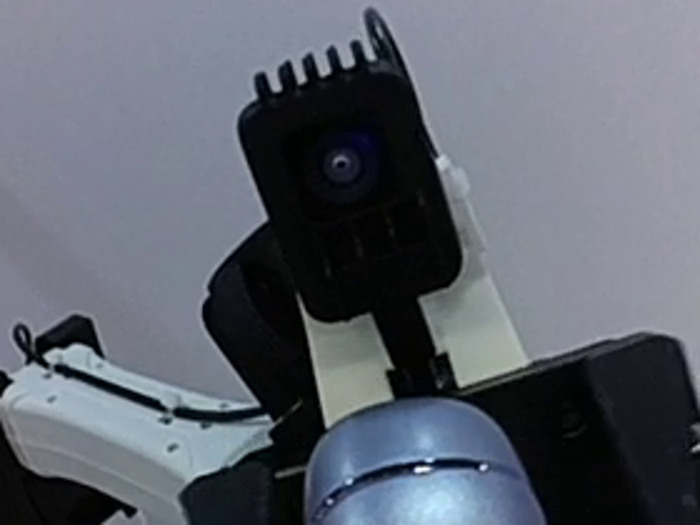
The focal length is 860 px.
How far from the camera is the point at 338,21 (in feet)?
1.982

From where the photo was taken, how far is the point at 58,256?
26.63 inches

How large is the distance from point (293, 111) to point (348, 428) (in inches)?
3.37

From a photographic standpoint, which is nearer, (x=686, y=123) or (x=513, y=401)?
(x=513, y=401)

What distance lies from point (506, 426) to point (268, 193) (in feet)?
0.224

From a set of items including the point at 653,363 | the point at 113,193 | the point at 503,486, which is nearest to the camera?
the point at 503,486

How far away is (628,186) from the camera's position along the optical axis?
0.630 m

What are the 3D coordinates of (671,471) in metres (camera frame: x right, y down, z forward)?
(0.051, 0.034, 0.128)

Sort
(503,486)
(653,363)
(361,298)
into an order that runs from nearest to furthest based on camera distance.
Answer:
(503,486) < (653,363) < (361,298)

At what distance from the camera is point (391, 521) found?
83mm

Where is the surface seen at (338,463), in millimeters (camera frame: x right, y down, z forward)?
(-1, 22, 92)

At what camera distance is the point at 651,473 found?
0.129 meters

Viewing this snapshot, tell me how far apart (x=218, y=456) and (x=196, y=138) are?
34.9cm

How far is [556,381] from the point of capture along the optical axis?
171 millimetres

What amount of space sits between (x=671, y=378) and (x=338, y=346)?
7.7 cm

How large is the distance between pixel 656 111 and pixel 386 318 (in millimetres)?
488

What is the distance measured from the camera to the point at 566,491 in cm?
17.9

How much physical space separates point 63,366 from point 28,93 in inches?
11.51

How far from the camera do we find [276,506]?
16.2cm

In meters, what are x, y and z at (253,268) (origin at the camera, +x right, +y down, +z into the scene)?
(-0.030, 0.002, 0.262)

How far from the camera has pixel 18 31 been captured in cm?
61.8

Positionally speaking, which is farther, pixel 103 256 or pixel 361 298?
pixel 103 256

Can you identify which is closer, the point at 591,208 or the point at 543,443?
the point at 543,443
